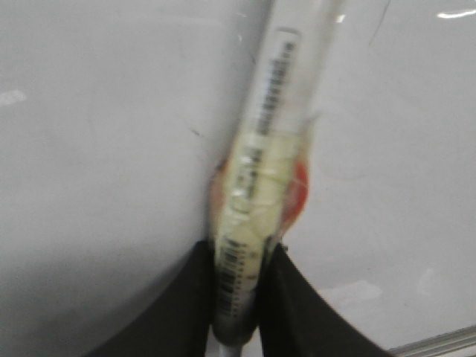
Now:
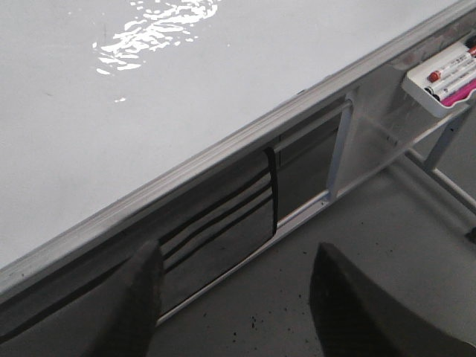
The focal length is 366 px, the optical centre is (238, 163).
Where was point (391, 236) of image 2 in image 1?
out of view
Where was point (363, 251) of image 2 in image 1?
out of view
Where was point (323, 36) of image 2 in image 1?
out of view
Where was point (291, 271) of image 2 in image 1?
out of view
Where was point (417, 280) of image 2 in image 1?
out of view
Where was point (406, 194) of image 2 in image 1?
out of view
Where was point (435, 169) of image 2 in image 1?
out of view
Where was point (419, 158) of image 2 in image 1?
out of view
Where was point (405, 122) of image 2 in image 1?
out of view
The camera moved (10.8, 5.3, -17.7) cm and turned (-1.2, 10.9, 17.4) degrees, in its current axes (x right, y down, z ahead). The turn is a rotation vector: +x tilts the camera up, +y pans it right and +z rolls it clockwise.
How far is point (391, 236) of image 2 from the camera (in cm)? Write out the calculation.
Same point in image 1: out of view, so can't triangulate
Depth by eye ~ 114.7 cm
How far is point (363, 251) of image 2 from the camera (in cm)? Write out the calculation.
Same point in image 1: out of view, so can't triangulate
Depth by eye ~ 112.8 cm
